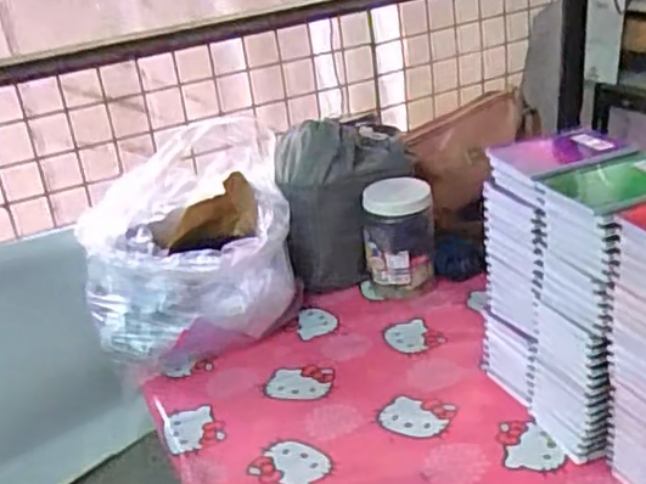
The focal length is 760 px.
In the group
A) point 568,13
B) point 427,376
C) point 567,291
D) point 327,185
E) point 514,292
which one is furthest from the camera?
point 568,13

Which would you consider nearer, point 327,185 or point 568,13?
point 327,185

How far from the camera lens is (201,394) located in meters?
0.944

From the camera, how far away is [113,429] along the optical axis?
1.135m

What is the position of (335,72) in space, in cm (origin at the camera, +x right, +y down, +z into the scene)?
(2.0, -27.3, 121.8)

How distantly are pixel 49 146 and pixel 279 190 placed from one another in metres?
0.321

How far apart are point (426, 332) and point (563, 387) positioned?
0.253 meters

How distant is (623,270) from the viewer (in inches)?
25.73

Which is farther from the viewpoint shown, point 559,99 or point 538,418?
point 559,99

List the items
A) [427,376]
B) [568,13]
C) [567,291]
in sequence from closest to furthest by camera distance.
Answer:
[567,291]
[427,376]
[568,13]

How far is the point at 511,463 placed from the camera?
78.6 centimetres

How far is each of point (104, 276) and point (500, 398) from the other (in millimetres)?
531

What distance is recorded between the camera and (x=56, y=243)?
3.537 ft

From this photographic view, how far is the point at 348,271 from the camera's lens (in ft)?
3.669

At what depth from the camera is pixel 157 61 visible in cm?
107.1

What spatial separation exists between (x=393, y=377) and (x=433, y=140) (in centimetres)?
50.3

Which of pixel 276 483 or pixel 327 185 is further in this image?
pixel 327 185

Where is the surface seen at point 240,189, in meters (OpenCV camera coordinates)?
(-0.119, -0.076, 1.087)

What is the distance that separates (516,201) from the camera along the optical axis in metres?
0.782

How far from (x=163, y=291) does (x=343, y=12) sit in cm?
51.9

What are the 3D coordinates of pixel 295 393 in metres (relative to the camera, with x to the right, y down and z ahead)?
(-0.035, 0.187, 0.932)

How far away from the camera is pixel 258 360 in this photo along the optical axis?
39.29 inches

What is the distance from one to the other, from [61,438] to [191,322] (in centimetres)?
32.8
